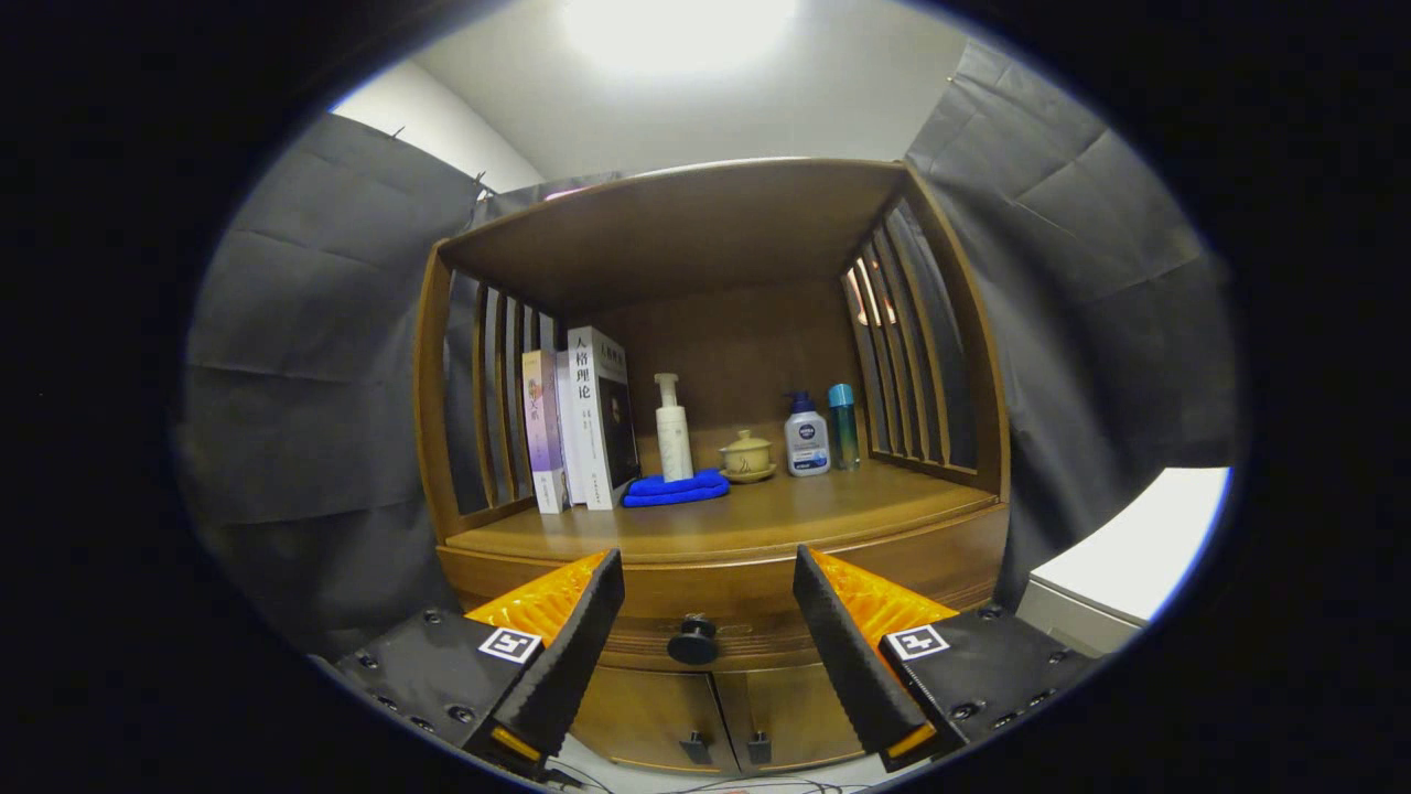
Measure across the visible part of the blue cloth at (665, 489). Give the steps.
True size ≈ 13.2 cm
Edge pixels: (624, 495), (728, 481)
Size in the image = √((728 − 624)² + (495 − 481)²) = 105 px
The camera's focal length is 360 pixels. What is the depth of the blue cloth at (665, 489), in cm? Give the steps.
Distance = focal length × true size ÷ size in the image = 360 × 13.2 ÷ 105 = 45.3 cm
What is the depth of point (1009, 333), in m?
0.74
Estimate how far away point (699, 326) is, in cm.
61.6
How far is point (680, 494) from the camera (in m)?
0.43
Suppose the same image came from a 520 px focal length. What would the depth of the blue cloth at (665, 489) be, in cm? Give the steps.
Distance = focal length × true size ÷ size in the image = 520 × 13.2 ÷ 105 = 65.4 cm
